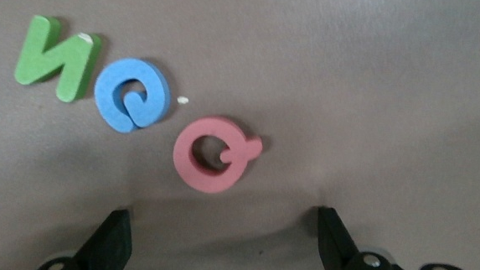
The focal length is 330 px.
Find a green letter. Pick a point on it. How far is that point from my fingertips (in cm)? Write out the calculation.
Where the fingertips would meet: at (224, 215), depth ~ 16.4 cm
Green letter: at (45, 57), depth ~ 14.1 cm
Ahead = object depth - fingertip depth = 14.1 - 16.4 = -2.3 cm
Right of the fingertips ~ -7.7 cm
Down from the fingertips ~ -7.7 cm
Straight-line distance = sqrt(ahead**2 + right**2 + down**2) = sqrt((-2.3)**2 + (-7.7)**2 + (-7.7)**2) = 11.1 cm
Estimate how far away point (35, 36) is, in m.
0.140
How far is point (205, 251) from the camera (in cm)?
15.2
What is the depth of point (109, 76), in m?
0.140
